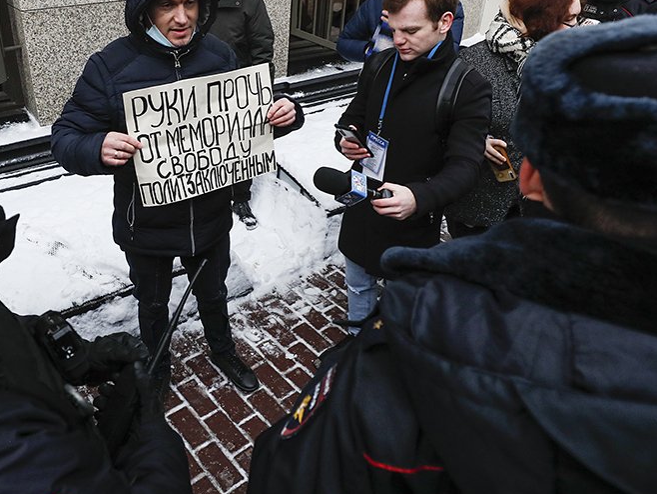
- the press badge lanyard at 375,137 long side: 0.51 meters
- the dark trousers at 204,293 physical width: 0.41 meters
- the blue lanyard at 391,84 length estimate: 0.38 meters
